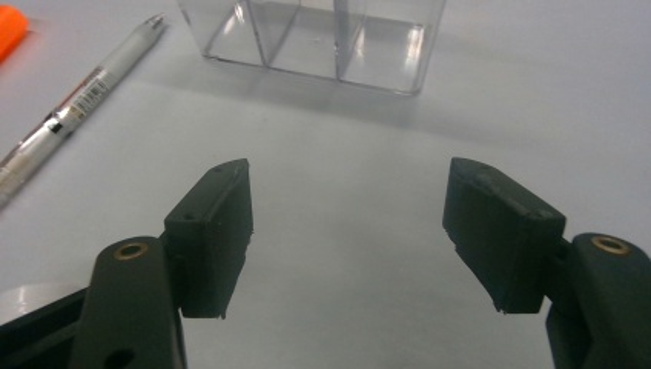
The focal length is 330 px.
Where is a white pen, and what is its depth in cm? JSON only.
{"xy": [34, 149], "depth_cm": 16.1}
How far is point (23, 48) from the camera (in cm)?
20.4
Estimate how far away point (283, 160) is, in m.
0.156
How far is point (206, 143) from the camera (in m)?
0.163
